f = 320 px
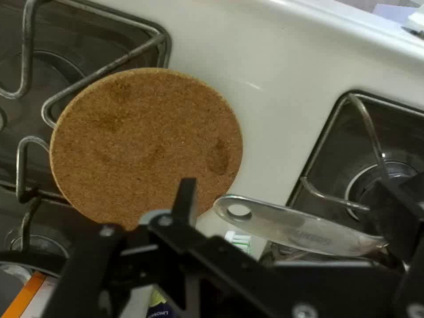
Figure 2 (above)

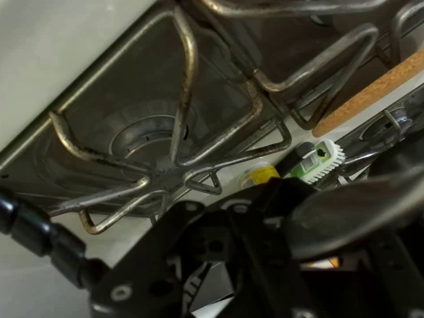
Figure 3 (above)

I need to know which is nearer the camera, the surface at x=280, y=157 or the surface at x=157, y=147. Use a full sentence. Out of the surface at x=280, y=157 and the surface at x=157, y=147, closest to the camera is the surface at x=157, y=147.
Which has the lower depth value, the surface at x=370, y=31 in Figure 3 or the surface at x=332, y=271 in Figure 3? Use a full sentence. Comparing the surface at x=370, y=31 in Figure 3 and the surface at x=332, y=271 in Figure 3, the smaller distance from the camera belongs to the surface at x=332, y=271 in Figure 3.
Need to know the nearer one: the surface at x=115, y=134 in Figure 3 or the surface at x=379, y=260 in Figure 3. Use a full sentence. Looking at the surface at x=115, y=134 in Figure 3 and the surface at x=379, y=260 in Figure 3, what sits nearer the lens is the surface at x=379, y=260 in Figure 3.
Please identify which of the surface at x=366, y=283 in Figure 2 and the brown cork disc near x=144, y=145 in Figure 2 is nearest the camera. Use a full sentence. Out of the surface at x=366, y=283 in Figure 2 and the brown cork disc near x=144, y=145 in Figure 2, closest to the camera is the surface at x=366, y=283 in Figure 2.
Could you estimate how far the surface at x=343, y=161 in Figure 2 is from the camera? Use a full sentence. The depth of the surface at x=343, y=161 in Figure 2 is 34.8 centimeters.
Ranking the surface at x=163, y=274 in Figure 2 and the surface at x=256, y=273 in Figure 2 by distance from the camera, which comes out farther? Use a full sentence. Comparing how far the surface at x=163, y=274 in Figure 2 and the surface at x=256, y=273 in Figure 2 are from the camera, the farther is the surface at x=163, y=274 in Figure 2.
